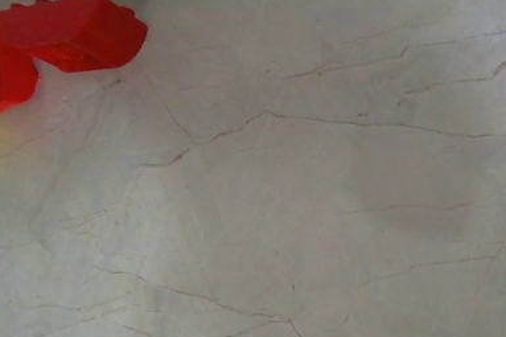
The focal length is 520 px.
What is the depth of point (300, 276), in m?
0.205
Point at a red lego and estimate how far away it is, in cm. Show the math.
Position in the image: (85, 32)
Edge pixels: (11, 45), (142, 21)
Size in pixels = sqrt((142 - 11)^2 + (45 - 21)^2) = 133 px
Physical size: about 5.9 cm
Depth = focal length * physical size / size in pixels = 520 * 5.9 / 133 = 23.1 cm
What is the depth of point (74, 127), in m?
0.257
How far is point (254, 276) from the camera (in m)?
0.213
